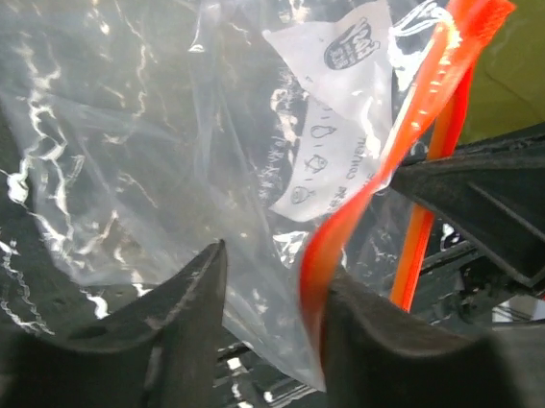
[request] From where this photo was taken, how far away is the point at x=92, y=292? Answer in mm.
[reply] ~323 mm
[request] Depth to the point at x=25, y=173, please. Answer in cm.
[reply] ~29.2 cm
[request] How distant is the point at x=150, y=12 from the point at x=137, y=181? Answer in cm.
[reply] ~13.0 cm
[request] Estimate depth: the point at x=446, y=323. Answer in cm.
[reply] ~50.2 cm
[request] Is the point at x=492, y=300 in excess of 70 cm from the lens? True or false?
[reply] false
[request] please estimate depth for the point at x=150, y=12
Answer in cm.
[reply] ~31.2 cm
